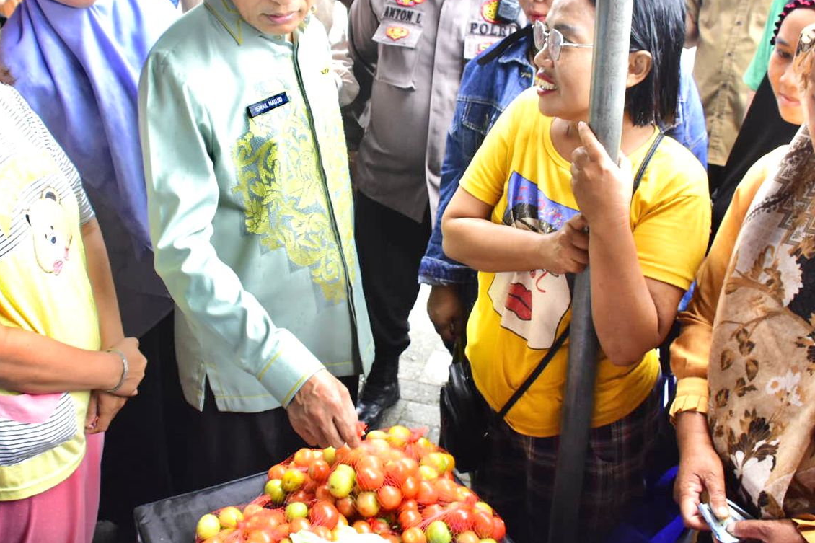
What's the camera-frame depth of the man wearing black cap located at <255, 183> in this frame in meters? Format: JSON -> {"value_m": 1.76}
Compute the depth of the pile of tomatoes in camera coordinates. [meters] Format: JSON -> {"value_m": 1.46}
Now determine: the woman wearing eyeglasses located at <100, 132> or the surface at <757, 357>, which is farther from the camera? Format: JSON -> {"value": "woman wearing eyeglasses located at <100, 132>"}
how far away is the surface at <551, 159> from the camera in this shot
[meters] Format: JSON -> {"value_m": 1.66}
